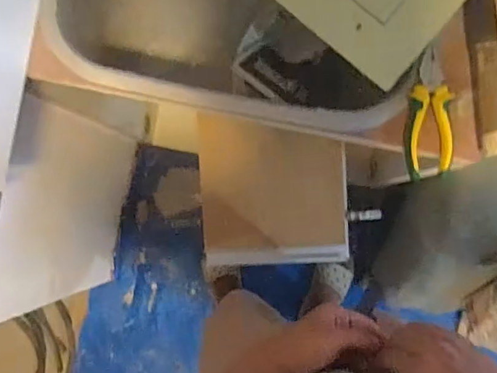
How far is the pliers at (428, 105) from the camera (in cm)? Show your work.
Opposite edges: (422, 57), (421, 176)
Physical size across the line of sight ≈ 14.0 cm
Size in the image = √((422 - 421)² + (176 - 57)²) = 119 px
Focal length ≈ 490 px
Distance = focal length · physical size / size in the image = 490 · 14.0 / 119 = 57.6 cm
